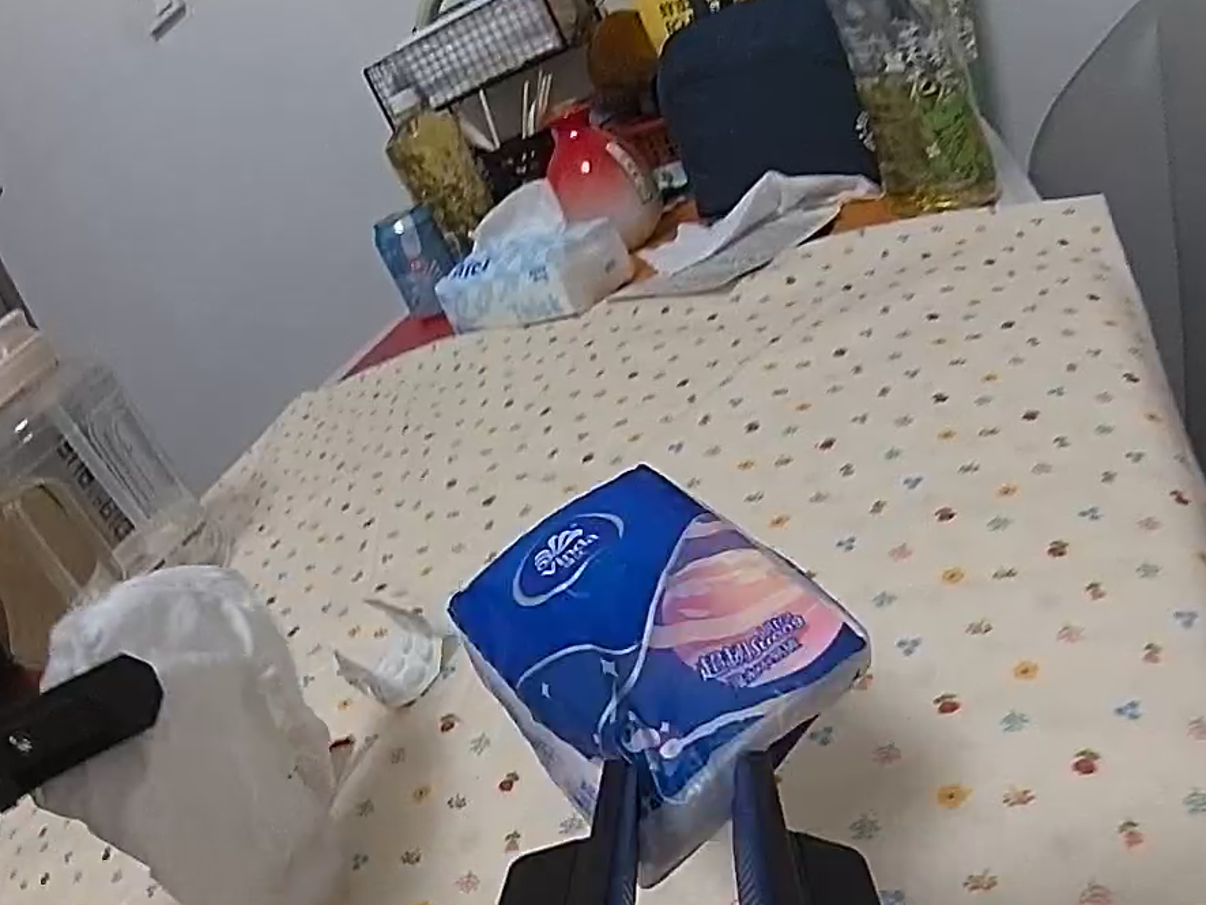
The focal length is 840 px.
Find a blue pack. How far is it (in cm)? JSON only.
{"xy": [634, 629], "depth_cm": 13.8}
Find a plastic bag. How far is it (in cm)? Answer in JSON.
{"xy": [218, 795], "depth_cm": 18.5}
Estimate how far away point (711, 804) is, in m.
0.119
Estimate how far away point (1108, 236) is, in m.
0.442
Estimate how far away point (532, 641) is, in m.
0.145
